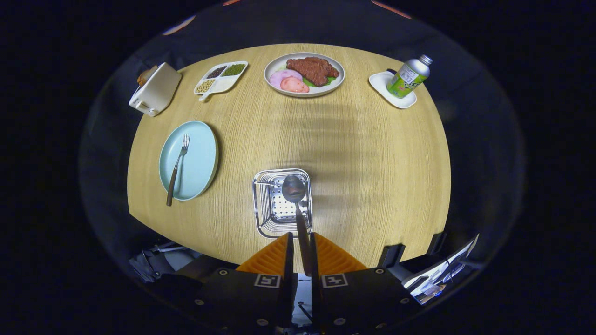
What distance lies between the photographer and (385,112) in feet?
0.980

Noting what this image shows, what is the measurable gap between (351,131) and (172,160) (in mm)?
453

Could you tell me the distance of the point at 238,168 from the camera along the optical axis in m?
0.299

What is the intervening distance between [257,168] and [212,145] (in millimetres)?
125

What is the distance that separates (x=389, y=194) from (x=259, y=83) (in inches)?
17.22

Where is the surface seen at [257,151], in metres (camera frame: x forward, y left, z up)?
(0.301, 0.092, 0.051)

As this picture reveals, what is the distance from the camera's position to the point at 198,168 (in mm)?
294

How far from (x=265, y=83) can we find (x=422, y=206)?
0.526 meters

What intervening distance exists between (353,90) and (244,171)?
33.5 centimetres

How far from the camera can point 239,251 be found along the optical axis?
28.4 centimetres

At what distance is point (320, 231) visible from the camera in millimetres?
280

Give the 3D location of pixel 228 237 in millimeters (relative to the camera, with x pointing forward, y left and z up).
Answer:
(288, 165, -164)

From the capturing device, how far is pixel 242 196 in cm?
29.4

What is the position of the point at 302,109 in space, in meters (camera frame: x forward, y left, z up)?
(0.307, -0.002, 0.162)

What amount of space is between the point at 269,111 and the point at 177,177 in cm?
29.7

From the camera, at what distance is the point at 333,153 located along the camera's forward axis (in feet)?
0.964

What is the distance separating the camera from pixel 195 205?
0.974 ft

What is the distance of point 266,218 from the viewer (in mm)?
279
